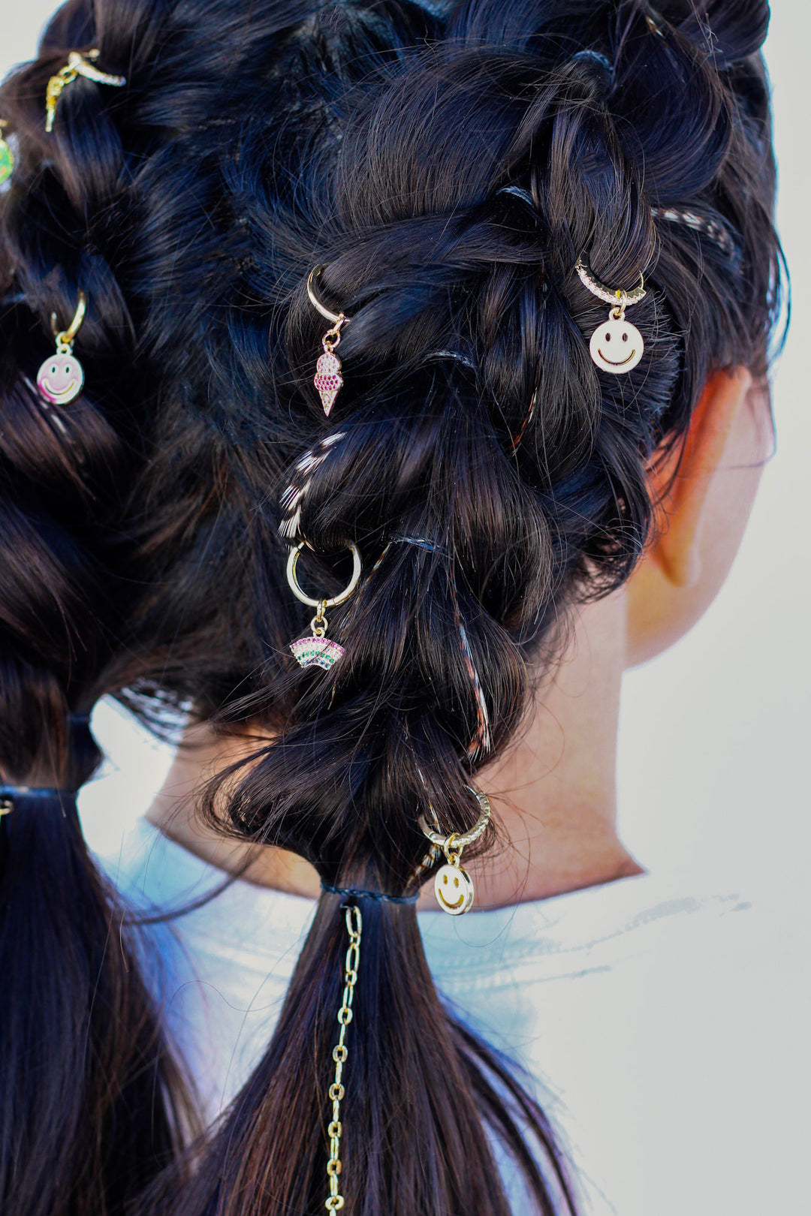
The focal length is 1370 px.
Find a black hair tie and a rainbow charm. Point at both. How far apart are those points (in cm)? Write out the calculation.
Black hair tie: at (370, 895), depth ≈ 33.5 cm
Rainbow charm: at (320, 623), depth ≈ 31.7 cm
Gap in the image plane ≈ 6.8 cm
Depth gap = 33.5 − 31.7 = 1.8 cm
Total distance = √(gap in the image plane² + depth gap²) = √(6.8² + 1.8²) = 7.0 cm
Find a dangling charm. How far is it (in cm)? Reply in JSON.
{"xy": [328, 343], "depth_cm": 31.6}
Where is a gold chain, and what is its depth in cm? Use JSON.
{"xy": [342, 1054], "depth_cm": 32.8}
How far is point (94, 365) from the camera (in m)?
0.372
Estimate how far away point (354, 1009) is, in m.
0.335
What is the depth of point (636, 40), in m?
0.352
